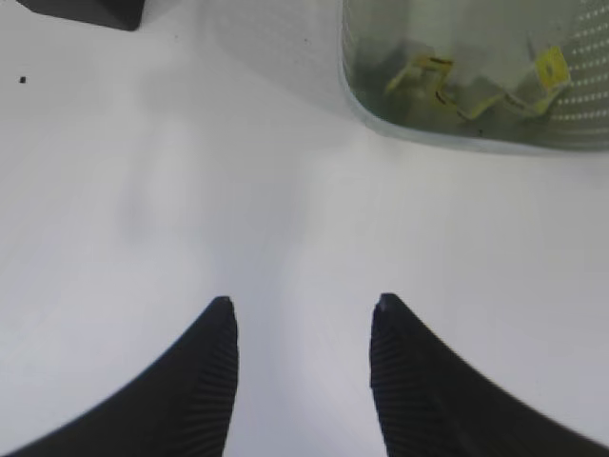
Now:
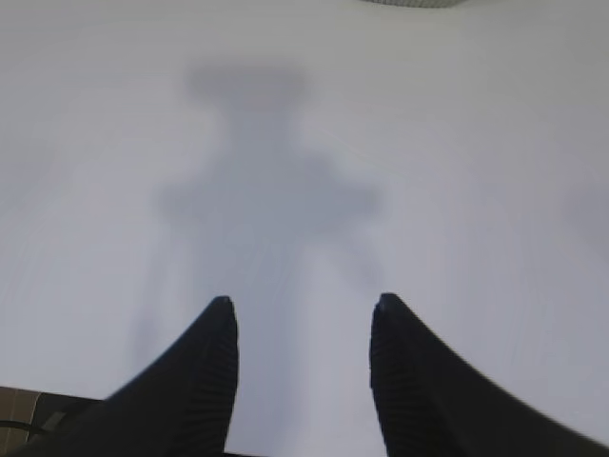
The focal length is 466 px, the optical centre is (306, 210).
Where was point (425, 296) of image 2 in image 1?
out of view
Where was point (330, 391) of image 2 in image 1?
out of view
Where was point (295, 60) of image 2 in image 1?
[300, 204]
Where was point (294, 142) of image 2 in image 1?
[298, 312]
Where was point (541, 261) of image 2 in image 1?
out of view
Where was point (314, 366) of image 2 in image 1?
out of view
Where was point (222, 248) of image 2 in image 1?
hidden
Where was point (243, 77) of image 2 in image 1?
[233, 226]
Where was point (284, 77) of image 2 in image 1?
[285, 227]
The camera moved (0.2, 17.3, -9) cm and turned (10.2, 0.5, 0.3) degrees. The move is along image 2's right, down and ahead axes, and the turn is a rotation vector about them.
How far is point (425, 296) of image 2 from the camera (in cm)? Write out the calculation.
In image 1: out of view, so can't triangulate
Estimated depth ≈ 35.2 cm
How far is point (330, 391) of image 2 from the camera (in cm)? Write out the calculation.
In image 1: out of view, so can't triangulate
Estimated depth ≈ 34.4 cm
